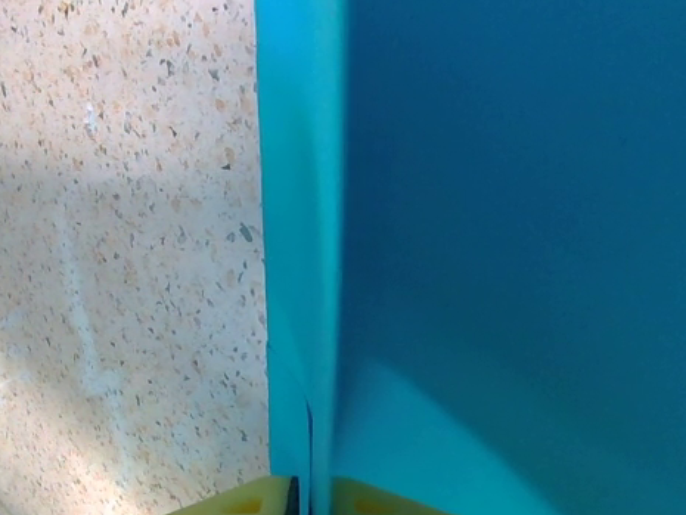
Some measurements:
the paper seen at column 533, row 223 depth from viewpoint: 8.9cm.
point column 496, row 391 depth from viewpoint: 10.0cm.
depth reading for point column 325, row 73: 10.8cm.
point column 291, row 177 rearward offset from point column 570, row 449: 2.9cm.
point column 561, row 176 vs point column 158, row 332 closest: Point column 561, row 176.
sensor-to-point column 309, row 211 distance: 12.1cm.
